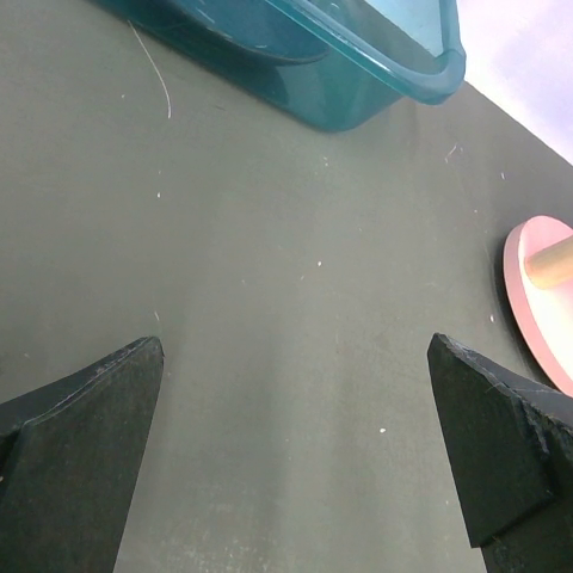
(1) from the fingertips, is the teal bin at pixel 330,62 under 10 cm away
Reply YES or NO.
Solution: NO
